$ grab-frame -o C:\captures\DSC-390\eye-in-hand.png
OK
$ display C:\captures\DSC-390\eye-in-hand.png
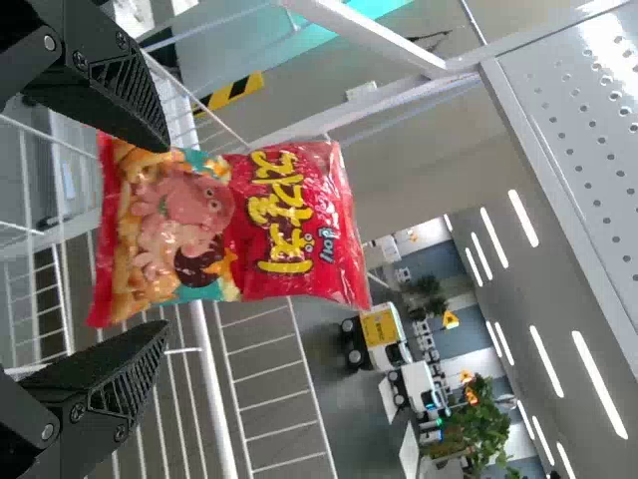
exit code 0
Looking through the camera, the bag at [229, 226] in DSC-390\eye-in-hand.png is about 1.0 ft away.
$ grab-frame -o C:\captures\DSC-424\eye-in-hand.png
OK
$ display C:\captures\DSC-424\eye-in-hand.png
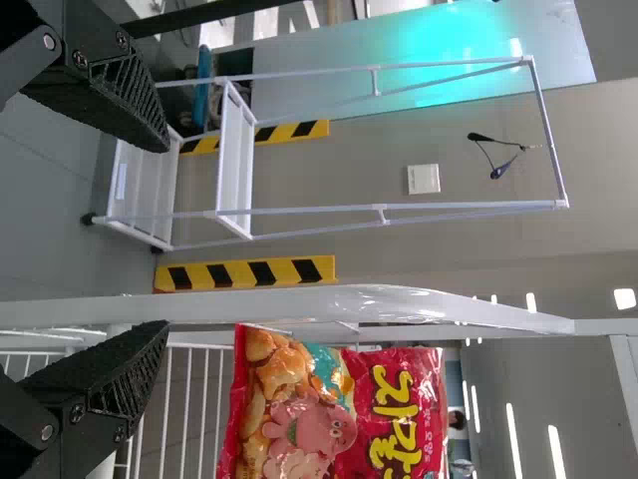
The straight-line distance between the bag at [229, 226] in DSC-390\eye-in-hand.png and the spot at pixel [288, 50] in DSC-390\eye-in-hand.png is 5.2 ft.
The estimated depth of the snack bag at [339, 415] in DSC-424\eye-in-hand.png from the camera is 1.0 ft.
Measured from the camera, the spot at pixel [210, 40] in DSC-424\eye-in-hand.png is 7.8 ft away.
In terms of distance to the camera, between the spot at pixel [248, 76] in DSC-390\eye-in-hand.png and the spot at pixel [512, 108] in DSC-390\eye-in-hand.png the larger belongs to the spot at pixel [248, 76] in DSC-390\eye-in-hand.png.
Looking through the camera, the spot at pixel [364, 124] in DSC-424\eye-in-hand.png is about 5.5 ft away.
